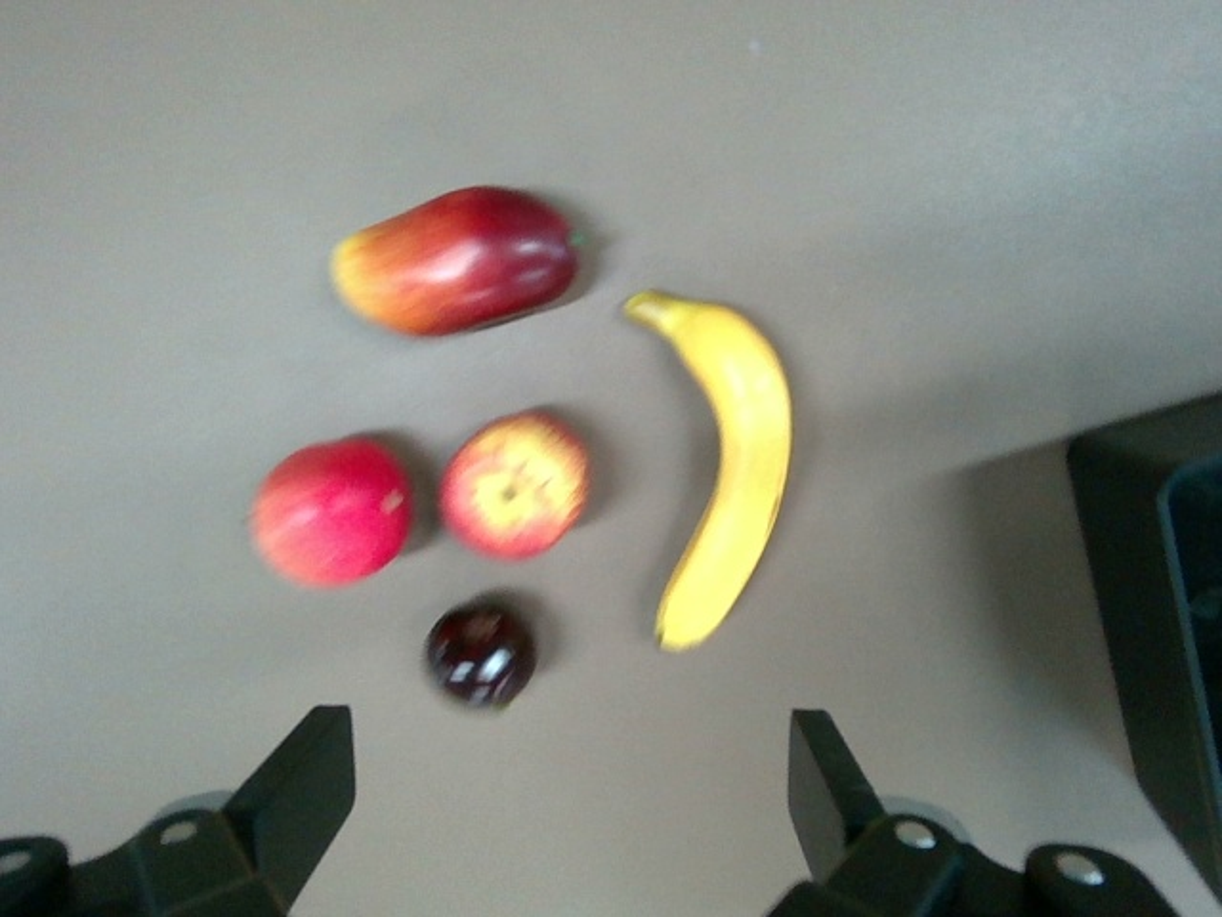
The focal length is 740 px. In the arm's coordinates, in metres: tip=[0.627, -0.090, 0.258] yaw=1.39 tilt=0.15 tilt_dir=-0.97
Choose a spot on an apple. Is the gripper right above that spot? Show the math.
Apple: pixel (516, 486)
Spot straight below the gripper: (646, 490)
Gap right in the image ≈ -0.058 m
Gap up in the image ≈ 0.017 m
Image right, in the arm's axes = (cos(yaw), sin(yaw)) = (cos(1.39), sin(1.39)) = (0.180, 0.984)
Image up, in the arm's axes = (-sin(yaw), cos(yaw)) = (-0.984, 0.180)
Move = gap right × image right + gap up × image up = -0.058 × (0.180, 0.984) + 0.017 × (-0.984, 0.180) = (-0.027, -0.054) m
Target = tip + move = (0.627, -0.090) + (-0.027, -0.054) = (0.600, -0.144) m
Distance to move = √((-0.027)² + (-0.054)²) = 0.060 m
Lined up (within 0.02 m)? 0.060 ≥ 0.02, so no
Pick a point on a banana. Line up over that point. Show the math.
Banana: pixel (728, 354)
Spot straight below the gripper: (646, 490)
Gap right in the image ≈ 0.043 m
Gap up in the image ≈ 0.076 m
Image right, in the arm's axes = (cos(yaw), sin(yaw)) = (cos(1.39), sin(1.39)) = (0.180, 0.984)
Image up, in the arm's axes = (-sin(yaw), cos(yaw)) = (-0.984, 0.180)
Move = gap right × image right + gap up × image up = 0.043 × (0.180, 0.984) + 0.076 × (-0.984, 0.180) = (-0.067, 0.056) m
Target = tip + move = (0.627, -0.090) + (-0.067, 0.056) = (0.560, -0.034) m
Distance to move = √((-0.067)² + 0.056²) = 0.087 m
Lined up to begin with (within 0.02 m)? 0.087 ≥ 0.02, so no
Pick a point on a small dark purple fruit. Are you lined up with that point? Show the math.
Small dark purple fruit: pixel (482, 648)
Spot straight below the gripper: (646, 490)
Gap right in the image ≈ -0.085 m
Gap up in the image ≈ -0.075 m
Image right, in the arm's axes = (cos(yaw), sin(yaw)) = (cos(1.39), sin(1.39)) = (0.180, 0.984)
Image up, in the arm's axes = (-sin(yaw), cos(yaw)) = (-0.984, 0.180)
Move = gap right × image right + gap up × image up = -0.085 × (0.180, 0.984) + (-0.075) × (-0.984, 0.180) = (0.058, -0.097) m
Target = tip + move = (0.627, -0.090) + (0.058, -0.097) = (0.685, -0.187) m
Distance to move = √(0.058² + (-0.097)²) = 0.113 m
Lined up (within 0.02 m)? 0.113 ≥ 0.02, so no
